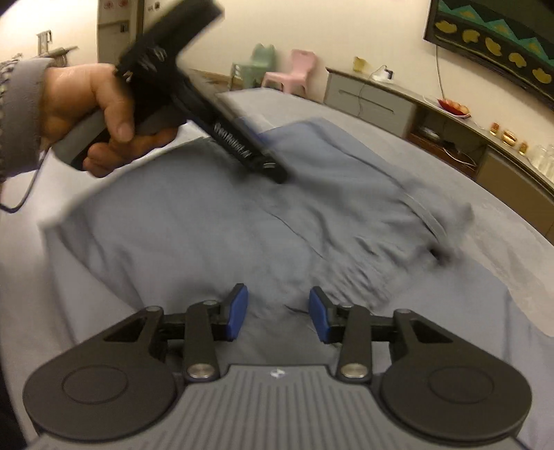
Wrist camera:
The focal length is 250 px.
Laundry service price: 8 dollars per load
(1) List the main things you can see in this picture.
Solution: cloth, hand, handheld gripper, small chairs, cabinet
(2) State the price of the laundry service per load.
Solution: The laundry service costs 8 dollars per load.
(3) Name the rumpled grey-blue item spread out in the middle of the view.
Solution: a piece of cloth
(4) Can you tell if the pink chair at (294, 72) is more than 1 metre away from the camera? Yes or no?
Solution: yes
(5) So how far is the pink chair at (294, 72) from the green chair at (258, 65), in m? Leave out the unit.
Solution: 0.38
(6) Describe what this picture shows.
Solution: A hand holds a black handheld device over a rumpled grey-blue cloth, with another gripper's black and blue jaws in the foreground and small chairs and a cabinet in the background.
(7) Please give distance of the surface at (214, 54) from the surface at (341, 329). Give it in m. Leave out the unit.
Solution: 3.39
